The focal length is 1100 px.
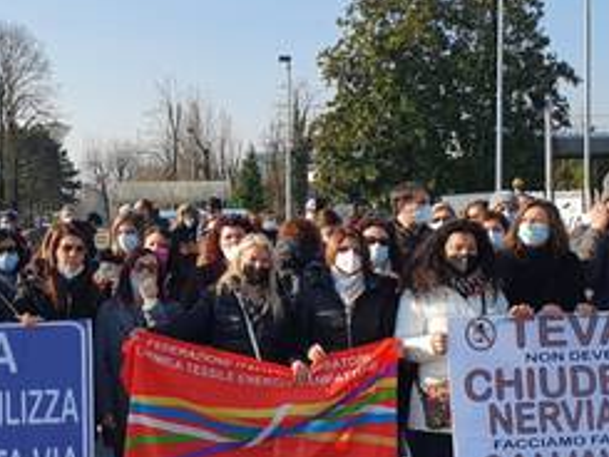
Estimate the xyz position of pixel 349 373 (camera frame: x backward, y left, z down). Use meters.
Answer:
(-6.22, -0.24, 0.81)

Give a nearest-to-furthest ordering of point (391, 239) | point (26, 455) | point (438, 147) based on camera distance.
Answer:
point (26, 455)
point (391, 239)
point (438, 147)

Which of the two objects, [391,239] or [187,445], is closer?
[187,445]

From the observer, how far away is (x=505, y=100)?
3638 centimetres

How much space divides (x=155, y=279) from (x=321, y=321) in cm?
101

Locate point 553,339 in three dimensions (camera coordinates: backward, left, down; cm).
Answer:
(-658, -140, 63)

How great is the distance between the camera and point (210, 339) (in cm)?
634

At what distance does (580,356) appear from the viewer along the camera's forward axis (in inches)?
261

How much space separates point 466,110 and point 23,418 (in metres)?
31.1

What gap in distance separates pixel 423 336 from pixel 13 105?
6706 centimetres

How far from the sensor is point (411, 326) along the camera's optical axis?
21.2 feet

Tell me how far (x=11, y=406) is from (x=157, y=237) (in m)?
2.11

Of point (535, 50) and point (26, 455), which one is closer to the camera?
point (26, 455)

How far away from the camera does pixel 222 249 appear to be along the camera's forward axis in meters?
8.09

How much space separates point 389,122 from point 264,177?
3453 centimetres

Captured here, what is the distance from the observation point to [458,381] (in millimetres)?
6335

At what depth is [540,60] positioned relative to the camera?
36.6 m

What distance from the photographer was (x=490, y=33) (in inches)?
1420

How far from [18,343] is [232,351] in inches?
47.6

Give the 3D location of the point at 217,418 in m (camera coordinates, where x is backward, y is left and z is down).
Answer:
(-6.05, 0.48, 1.05)

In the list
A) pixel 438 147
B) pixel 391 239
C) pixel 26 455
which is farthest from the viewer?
pixel 438 147

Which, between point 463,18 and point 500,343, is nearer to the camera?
point 500,343

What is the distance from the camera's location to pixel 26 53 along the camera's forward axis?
70791mm
